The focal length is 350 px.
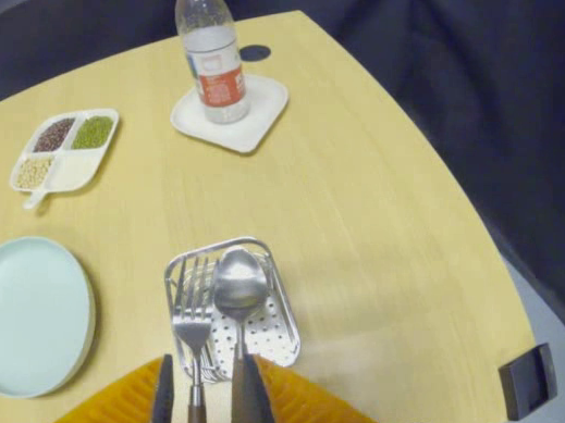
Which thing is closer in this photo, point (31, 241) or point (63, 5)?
point (31, 241)

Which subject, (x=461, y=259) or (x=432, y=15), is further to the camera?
(x=432, y=15)

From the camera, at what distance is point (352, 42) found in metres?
0.849

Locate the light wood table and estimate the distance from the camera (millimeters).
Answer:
(379, 211), 357 millimeters

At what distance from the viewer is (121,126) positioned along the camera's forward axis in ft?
1.505

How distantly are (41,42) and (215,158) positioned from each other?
24.07 inches

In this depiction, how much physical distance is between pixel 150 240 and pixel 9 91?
71.3 centimetres

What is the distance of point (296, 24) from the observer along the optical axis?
0.608 metres

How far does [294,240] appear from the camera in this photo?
341 mm

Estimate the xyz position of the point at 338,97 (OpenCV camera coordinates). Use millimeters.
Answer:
(83, -181, 464)

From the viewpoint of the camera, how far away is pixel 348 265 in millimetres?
323

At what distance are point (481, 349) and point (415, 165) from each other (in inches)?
9.55

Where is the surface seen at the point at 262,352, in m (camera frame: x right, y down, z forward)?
(-0.012, 0.134, 0.269)

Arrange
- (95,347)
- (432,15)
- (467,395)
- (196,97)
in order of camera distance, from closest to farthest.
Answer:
(467,395)
(95,347)
(196,97)
(432,15)

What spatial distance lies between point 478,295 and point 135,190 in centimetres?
39.8

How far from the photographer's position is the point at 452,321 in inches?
11.10

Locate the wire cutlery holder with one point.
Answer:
[283, 331]

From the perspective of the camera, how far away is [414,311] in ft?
0.956

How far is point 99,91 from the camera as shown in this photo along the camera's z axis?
520 mm
